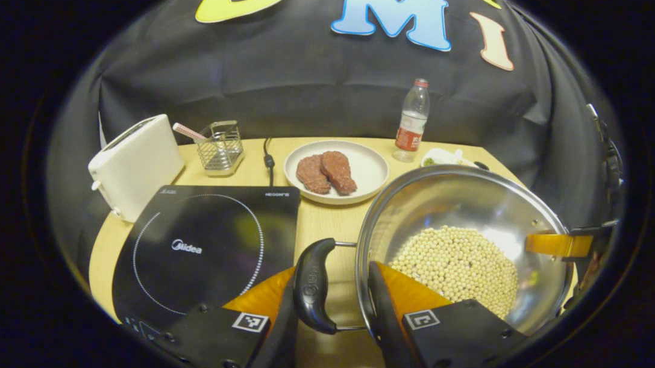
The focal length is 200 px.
Range to the point at 357,153? Round it.
Answer:
Approx. 45 centimetres.
Range to the induction cooktop at 206,252? Round it.
Answer:
Approx. 19 centimetres.
Range to the point at 346,49? Round it.
Answer:
Approx. 39 centimetres.
Range to the point at 340,131? Round it.
Answer:
Approx. 56 centimetres.
Range to the point at 335,99? Round it.
Answer:
Approx. 49 centimetres.
Range to the point at 190,93? Round it.
Answer:
Approx. 41 centimetres.
Next: the point at 219,140 or the point at 273,300, which is closer to the camera?
Answer:
The point at 273,300.
